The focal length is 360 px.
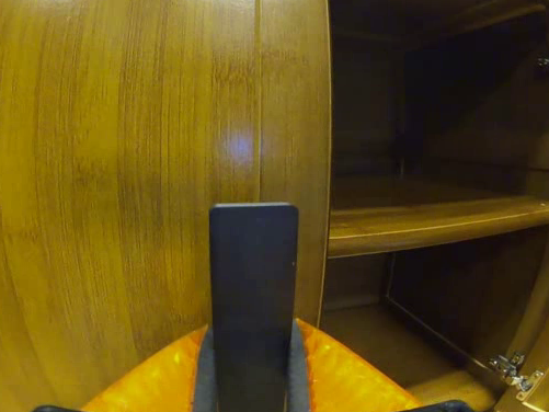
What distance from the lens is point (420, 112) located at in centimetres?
48.2

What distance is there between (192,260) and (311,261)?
51 millimetres

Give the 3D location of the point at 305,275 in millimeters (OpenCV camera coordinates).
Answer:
(14, 35, 151)

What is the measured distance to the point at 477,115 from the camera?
37.0 cm

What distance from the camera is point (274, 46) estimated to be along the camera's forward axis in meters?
0.134

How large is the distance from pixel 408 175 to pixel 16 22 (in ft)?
1.702

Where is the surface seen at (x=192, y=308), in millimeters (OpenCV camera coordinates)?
(-36, 54, 151)

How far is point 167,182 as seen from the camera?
0.453 ft

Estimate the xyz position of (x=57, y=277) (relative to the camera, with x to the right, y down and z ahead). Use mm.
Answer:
(-98, 40, 136)

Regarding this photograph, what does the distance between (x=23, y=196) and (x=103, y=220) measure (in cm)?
4.1

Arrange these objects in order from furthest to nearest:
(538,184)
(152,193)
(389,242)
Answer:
(538,184) → (389,242) → (152,193)

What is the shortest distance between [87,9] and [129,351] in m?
0.184

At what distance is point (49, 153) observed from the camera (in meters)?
0.125

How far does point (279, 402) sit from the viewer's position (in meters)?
0.125

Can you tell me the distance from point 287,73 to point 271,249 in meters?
0.082

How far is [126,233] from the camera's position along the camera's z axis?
5.47 inches

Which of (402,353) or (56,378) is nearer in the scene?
(56,378)

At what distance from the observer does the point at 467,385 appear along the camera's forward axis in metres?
0.357

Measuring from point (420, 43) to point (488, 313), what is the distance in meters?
0.431

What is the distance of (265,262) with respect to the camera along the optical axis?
116mm

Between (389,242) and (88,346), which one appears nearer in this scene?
(88,346)

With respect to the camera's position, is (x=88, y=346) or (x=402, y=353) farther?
(x=402, y=353)

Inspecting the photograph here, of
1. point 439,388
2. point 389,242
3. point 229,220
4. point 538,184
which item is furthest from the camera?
point 439,388
